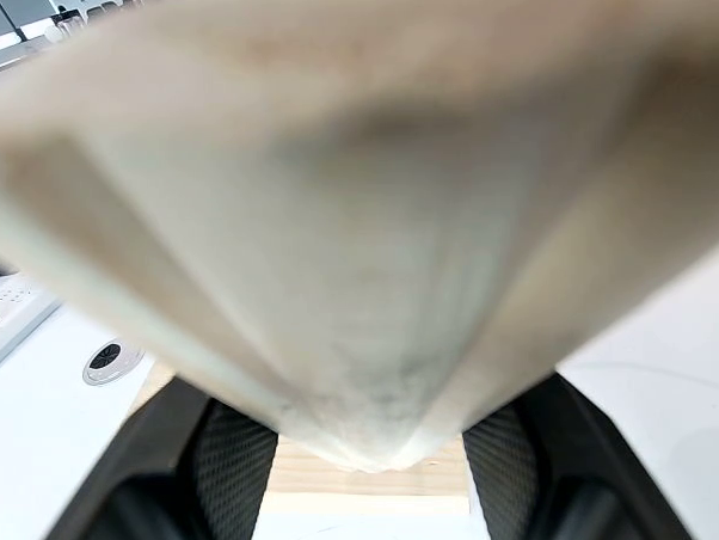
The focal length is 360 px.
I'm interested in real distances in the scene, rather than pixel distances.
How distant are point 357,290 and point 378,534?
0.202 meters

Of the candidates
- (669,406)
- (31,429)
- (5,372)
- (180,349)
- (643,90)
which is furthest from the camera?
(5,372)

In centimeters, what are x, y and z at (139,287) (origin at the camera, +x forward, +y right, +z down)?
(4.9, -3.0, 0.2)

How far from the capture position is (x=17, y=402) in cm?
31.6

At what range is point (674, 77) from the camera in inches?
1.39

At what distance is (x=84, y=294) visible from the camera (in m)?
0.051

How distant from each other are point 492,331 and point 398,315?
0.015m

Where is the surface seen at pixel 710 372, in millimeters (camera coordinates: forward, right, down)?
(220, 222, 64)

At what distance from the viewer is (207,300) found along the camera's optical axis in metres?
0.052

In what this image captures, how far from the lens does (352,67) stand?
0.039 metres

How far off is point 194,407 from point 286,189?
0.137 feet

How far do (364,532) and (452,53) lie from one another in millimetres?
228

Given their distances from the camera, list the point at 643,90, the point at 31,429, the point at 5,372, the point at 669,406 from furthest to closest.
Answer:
the point at 5,372, the point at 31,429, the point at 669,406, the point at 643,90

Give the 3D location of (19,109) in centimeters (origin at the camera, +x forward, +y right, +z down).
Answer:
(4.8, -4.4, -2.1)

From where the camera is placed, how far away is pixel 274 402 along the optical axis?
2.53 inches

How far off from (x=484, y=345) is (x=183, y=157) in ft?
0.155

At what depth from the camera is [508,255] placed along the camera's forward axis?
4.5cm

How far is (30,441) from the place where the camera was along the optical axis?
0.924 feet

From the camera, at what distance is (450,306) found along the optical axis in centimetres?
4.9

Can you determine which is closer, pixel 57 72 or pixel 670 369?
pixel 57 72

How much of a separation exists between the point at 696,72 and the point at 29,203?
0.073 metres

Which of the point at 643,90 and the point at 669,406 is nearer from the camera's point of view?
the point at 643,90

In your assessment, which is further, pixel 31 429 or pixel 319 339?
pixel 31 429
